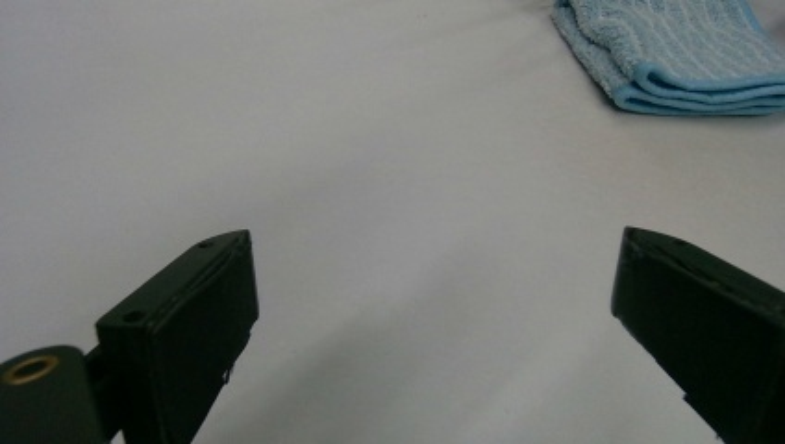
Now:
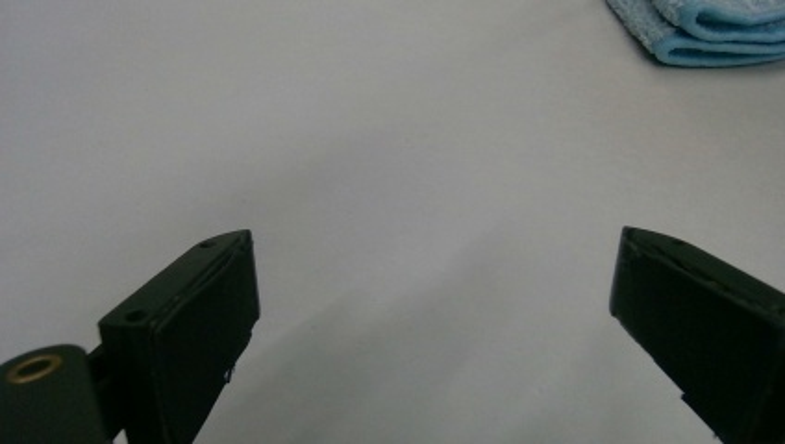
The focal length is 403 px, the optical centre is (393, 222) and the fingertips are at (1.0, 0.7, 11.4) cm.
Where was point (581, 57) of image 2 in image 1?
[549, 100]
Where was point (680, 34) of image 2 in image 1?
[634, 85]
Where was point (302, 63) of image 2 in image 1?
[292, 95]
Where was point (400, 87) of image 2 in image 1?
[385, 122]
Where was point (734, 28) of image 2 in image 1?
[678, 89]
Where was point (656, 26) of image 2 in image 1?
[615, 75]
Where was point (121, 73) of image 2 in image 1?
[115, 97]
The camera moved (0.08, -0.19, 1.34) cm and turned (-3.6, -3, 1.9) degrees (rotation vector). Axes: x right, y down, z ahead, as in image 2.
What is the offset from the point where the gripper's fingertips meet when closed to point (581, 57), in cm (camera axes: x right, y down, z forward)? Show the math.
Match in image 1: (549, 100)
Lens distortion: small
Without the rotation = (549, 100) rotated by (3.6, 3, -1.9) degrees = (573, 63)
Shift in x = 573 - 581 = -8 px, too small to triangulate
Depth by eye ≈ 22.6 cm
Right of the camera ≈ 10.7 cm
Down from the camera ≈ -9.3 cm
From the fingertips = (right, down, depth) - fingertips = (10.7, -9.3, 22.6) - (1.0, 0.7, 11.4) = (9.7, -10.0, 11.2) cm
If I closed now, would that point be between the fingertips? no
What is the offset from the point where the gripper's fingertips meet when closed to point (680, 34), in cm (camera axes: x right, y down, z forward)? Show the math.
Match in image 1: (634, 85)
Lens distortion: small
Without the rotation = (634, 85) rotated by (3.6, 3, -1.9) degrees = (665, 42)
Shift in x = 665 - 680 = -15 px
Pixels from centre = 665 - 393 = 272 px
Depth = (focal length * move right - pixels from centre * move ahead) / shift = (403 * 0.08 - 272 * 1.34) / (-15) = (32.24 - 364.48) / (-15) = -332.24 / (-15) = 22.1 cm
Right of the camera ≈ 15.9 cm
Down from the camera ≈ -10.5 cm
From the fingertips = (right, down, depth) - fingertips = (15.9, -10.5, 22.1) - (1.0, 0.7, 11.4) = (14.9, -11.2, 10.7) cm
If I closed now, would that point be between the fingertips? no
